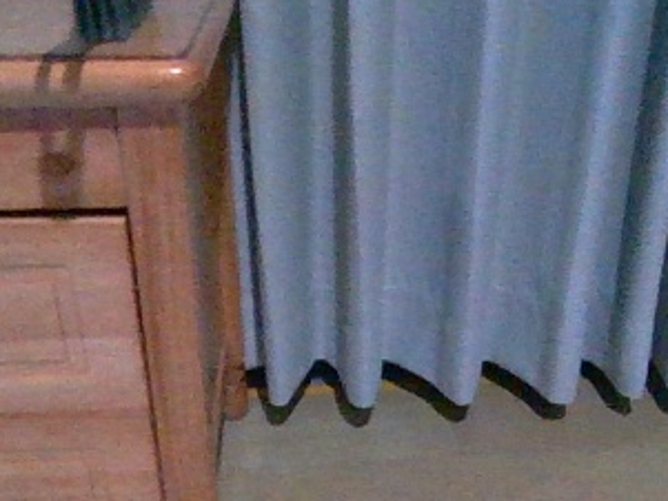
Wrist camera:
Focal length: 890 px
From where the picture was taken, point x=531, y=154 is about 0.929 m away.
The estimated depth of point x=646, y=149 from the camera is 0.908 m.
Of the pair point x=638, y=375 and point x=498, y=5, the one farther out is point x=638, y=375.
Judging by eye, point x=447, y=65 is 0.889 m from the camera.
